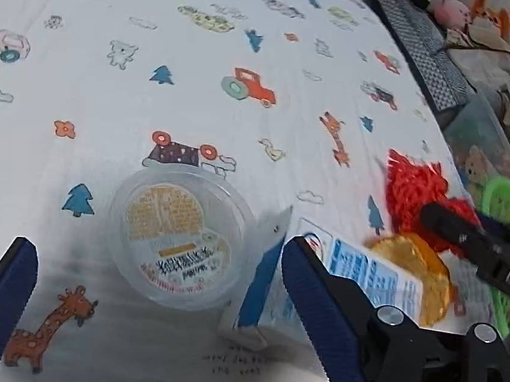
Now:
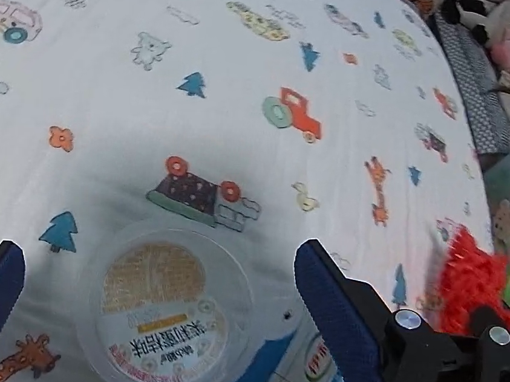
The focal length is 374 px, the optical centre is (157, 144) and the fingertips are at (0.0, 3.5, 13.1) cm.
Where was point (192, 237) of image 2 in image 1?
[186, 181]
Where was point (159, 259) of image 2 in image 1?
[164, 199]
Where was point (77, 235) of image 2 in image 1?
[92, 200]
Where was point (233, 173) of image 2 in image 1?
[207, 138]
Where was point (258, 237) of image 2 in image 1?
[238, 183]
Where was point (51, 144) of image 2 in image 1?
[57, 135]
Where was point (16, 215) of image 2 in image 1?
[40, 193]
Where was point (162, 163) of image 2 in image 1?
[149, 137]
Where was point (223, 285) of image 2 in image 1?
[219, 216]
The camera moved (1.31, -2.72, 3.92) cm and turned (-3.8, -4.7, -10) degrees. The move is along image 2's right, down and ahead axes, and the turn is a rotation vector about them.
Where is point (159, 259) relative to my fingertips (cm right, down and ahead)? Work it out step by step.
Same point in image 1: (164, 199)
Lens distortion: small
Without the rotation = (164, 199) rotated by (3.8, 4.7, 10) degrees = (187, 177)
Shift in y = 177 - 259 = -82 px
Pixels from centre = 177 - 144 = 33 px
Depth = (focal length * move down - pixels from centre * move ahead) / shift = (374 * (-2.72) - 33 * 3.92) / (-82) = (-1017.28 - 129.36) / (-82) = -1146.64 / (-82) = 14.0 cm
Right of the camera ≈ 0.1 cm
Down from the camera ≈ 4.5 cm
From the fingertips = (right, down, depth) - fingertips = (0.1, 4.5, 14.0) - (0.0, 3.5, 13.1) = (0.1, 1.0, 0.9) cm
If I closed now, would that point be between the fingertips? maybe
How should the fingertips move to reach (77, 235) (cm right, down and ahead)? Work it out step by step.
Same point in image 1: (92, 200)
Lens distortion: small
Without the rotation = (92, 200) rotated by (3.8, 4.7, 10) degrees = (117, 165)
Shift in y = 165 - 235 = -70 px
Pixels from centre = 165 - 144 = 21 px
Depth = (focal length * move down - pixels from centre * move ahead) / shift = (374 * (-2.72) - 21 * 3.92) / (-70) = (-1017.28 - 82.32) / (-70) = -1099.6 / (-70) = 15.7 cm
Right of the camera ≈ -3.5 cm
Down from the camera ≈ 4.0 cm
From the fingertips = (right, down, depth) - fingertips = (-3.5, 4.0, 15.7) - (0.0, 3.5, 13.1) = (-3.5, 0.5, 2.6) cm
If I closed now, would that point be between the fingertips? no
